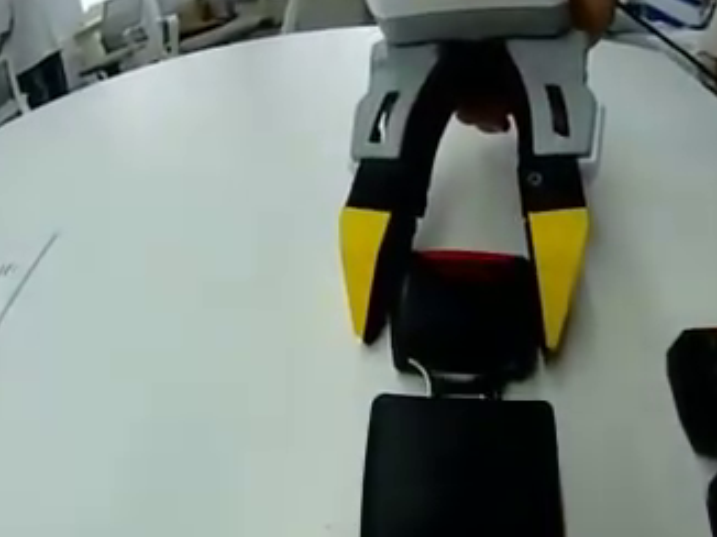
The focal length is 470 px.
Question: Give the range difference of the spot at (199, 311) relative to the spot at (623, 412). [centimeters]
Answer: 6.4

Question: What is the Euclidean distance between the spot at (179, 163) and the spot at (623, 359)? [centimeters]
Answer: 30.9

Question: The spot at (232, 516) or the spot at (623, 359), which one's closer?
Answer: spot at (232, 516)

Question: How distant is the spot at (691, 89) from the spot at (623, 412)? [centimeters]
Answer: 47.2

